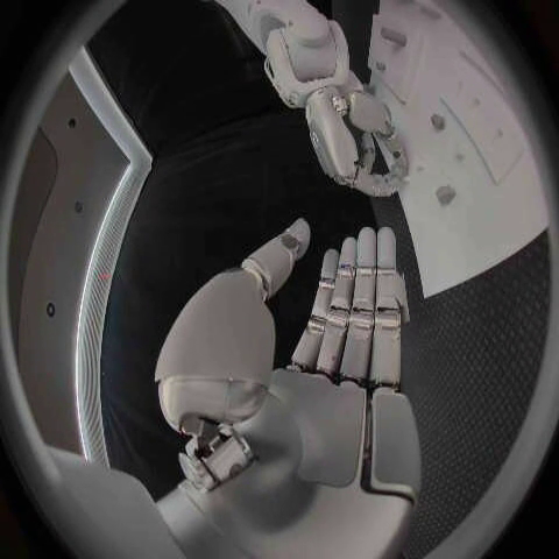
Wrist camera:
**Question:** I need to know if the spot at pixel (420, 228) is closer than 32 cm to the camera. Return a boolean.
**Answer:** True

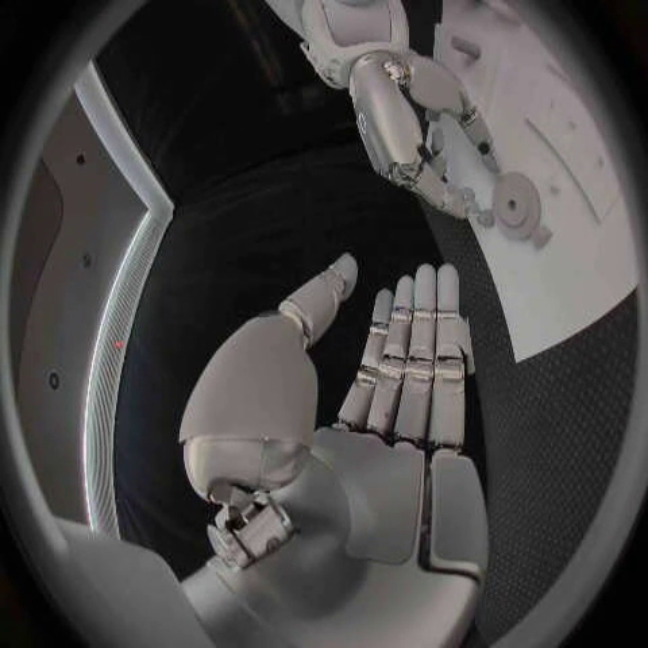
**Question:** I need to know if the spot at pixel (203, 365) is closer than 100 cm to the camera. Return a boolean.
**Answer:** True

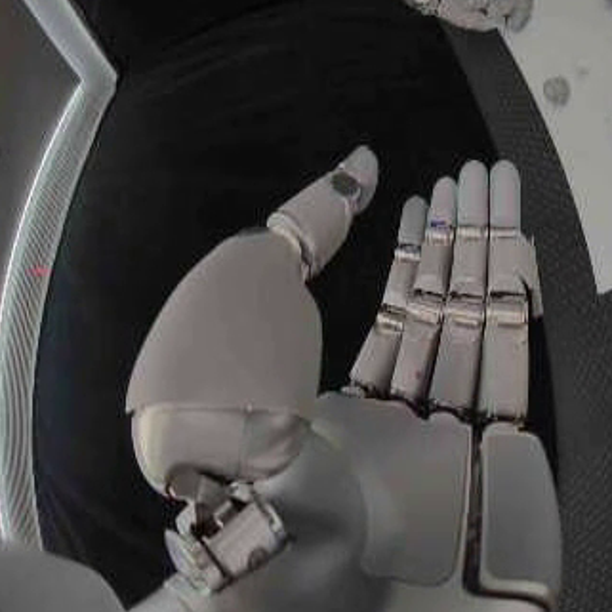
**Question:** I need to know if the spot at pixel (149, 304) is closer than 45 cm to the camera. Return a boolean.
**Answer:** False

